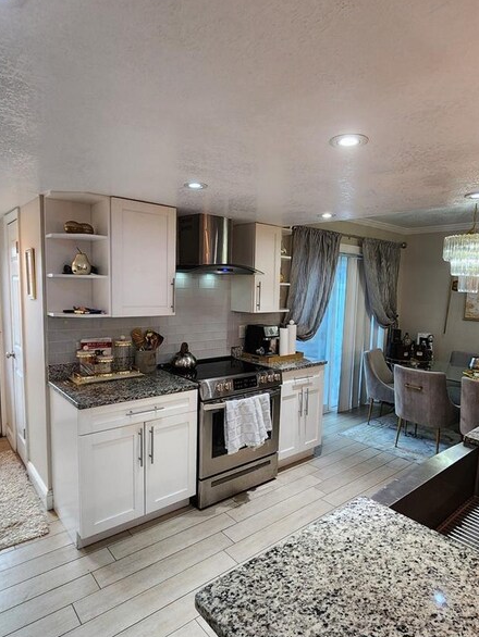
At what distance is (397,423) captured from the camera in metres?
4.70

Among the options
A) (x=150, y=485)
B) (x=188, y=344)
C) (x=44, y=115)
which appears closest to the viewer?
(x=44, y=115)

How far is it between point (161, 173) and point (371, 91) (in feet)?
4.14

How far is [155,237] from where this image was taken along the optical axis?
3.01 metres

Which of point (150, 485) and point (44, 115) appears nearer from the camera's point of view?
point (44, 115)

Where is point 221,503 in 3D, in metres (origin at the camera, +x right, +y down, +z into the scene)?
(-0.14, 1.49, 3.05)

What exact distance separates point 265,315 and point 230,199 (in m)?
1.76

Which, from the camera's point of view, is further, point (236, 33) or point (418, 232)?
point (418, 232)

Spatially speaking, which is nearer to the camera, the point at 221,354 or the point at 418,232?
the point at 221,354

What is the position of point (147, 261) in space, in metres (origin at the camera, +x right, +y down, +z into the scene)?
(-0.69, -0.43, 2.99)

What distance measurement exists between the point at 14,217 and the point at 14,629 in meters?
2.97

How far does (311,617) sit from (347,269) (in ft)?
15.6

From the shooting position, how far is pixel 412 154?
166 centimetres

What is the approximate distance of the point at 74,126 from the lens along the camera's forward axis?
150cm

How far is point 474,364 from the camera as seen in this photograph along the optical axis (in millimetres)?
4173

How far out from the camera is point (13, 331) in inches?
150

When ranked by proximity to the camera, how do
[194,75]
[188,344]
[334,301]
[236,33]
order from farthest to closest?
[334,301] → [188,344] → [194,75] → [236,33]

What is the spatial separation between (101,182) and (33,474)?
2482mm

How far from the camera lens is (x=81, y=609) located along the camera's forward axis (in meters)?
2.03

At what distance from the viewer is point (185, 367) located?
3.28m

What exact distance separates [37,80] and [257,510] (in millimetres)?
2915

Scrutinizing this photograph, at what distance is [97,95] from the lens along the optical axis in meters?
1.22

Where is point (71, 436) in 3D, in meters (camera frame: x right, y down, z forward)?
(-1.07, 0.76, 2.49)
